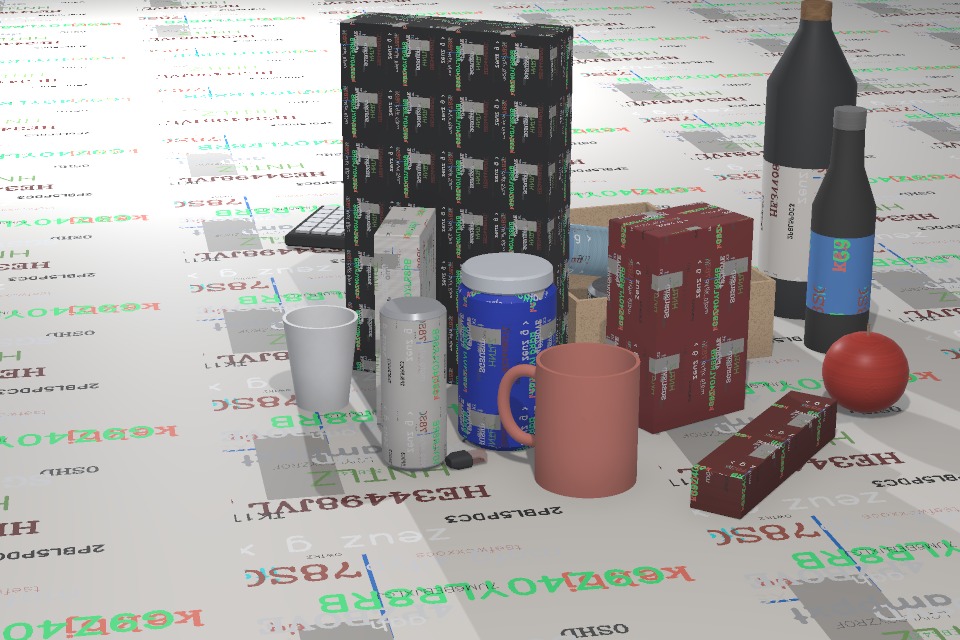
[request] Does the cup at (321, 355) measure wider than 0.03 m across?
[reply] Yes
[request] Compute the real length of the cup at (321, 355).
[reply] 0.10 m
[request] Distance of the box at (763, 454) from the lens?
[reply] 1.47 m
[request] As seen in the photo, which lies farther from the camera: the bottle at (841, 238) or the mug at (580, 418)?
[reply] The bottle
